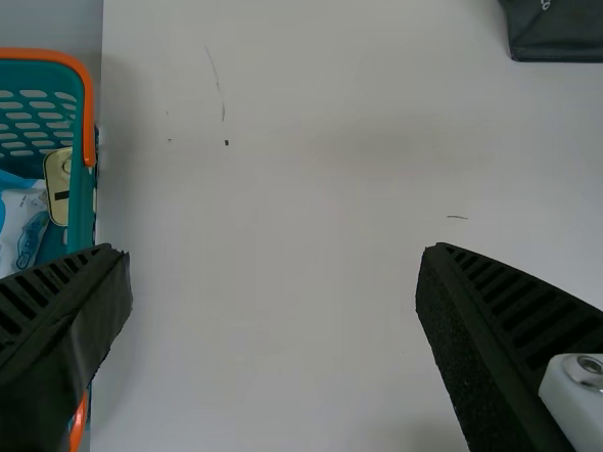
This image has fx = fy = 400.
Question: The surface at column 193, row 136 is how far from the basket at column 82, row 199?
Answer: 130 millimeters

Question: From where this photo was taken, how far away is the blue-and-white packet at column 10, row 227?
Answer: 450 millimeters

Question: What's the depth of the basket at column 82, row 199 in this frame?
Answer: 332 millimeters

